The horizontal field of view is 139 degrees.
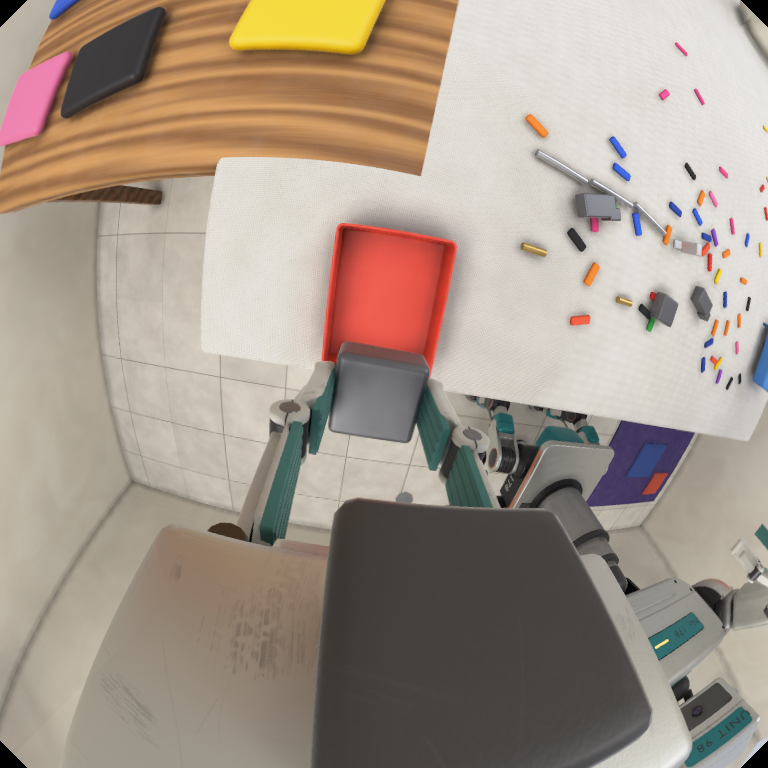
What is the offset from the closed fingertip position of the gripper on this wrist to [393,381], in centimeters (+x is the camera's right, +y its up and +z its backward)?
(0.9, 1.1, 0.6)

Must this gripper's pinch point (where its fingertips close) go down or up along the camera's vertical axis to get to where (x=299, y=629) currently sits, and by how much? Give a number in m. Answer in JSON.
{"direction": "down", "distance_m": 0.025}

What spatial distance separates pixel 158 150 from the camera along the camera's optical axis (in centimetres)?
29.3

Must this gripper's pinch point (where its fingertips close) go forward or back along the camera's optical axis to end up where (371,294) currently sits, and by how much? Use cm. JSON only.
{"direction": "forward", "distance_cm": 23.3}

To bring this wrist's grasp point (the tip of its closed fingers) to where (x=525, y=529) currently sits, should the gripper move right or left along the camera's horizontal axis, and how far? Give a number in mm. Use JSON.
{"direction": "right", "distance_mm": 21}

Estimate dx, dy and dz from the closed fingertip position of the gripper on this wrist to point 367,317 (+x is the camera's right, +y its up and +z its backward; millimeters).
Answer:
(-18, 100, -246)

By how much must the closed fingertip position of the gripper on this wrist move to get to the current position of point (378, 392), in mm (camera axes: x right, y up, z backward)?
(1, 6, 4)

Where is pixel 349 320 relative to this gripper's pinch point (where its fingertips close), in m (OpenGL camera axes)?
(-0.043, 0.096, -0.247)

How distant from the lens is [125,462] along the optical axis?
142.8 cm

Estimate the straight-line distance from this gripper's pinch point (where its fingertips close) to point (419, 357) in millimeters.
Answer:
35

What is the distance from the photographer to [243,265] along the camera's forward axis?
384 millimetres

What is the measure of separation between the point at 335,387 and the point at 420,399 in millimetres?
46

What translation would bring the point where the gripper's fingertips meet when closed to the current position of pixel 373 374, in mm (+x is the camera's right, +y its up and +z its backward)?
(-2, 15, 8)

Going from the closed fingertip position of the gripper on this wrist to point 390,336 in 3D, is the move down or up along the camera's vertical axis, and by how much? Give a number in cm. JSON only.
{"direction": "up", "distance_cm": 7.5}

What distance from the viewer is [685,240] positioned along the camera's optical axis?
1.182 ft

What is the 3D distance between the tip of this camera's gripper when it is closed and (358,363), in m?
0.025

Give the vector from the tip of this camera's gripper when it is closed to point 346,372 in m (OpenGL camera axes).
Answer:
(-0.016, 0.016, 0.009)

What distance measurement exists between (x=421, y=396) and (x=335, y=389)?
47 mm

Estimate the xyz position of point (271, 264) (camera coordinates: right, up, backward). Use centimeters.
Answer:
(-15.1, 16.1, -38.6)

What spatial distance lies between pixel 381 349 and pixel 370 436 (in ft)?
0.164
